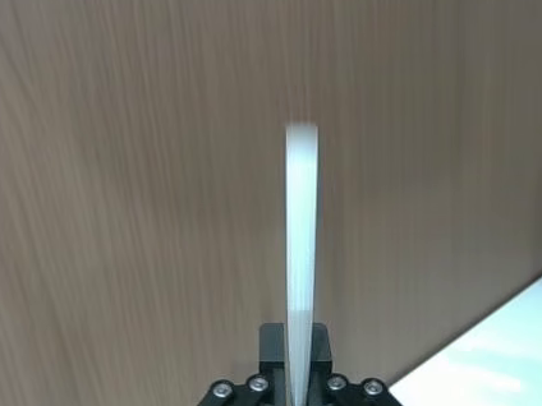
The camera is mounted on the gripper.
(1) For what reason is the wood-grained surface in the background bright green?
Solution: The wood-grained surface is not bright green; it is brown.
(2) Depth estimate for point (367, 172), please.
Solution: 406 mm
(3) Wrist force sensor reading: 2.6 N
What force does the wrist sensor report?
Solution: 2.6 N
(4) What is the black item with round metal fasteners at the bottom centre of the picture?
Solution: It is a gripper, with its jaws on either side of a narrow object.
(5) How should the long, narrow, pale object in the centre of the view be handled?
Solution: Gently, without squeezing or bending it.
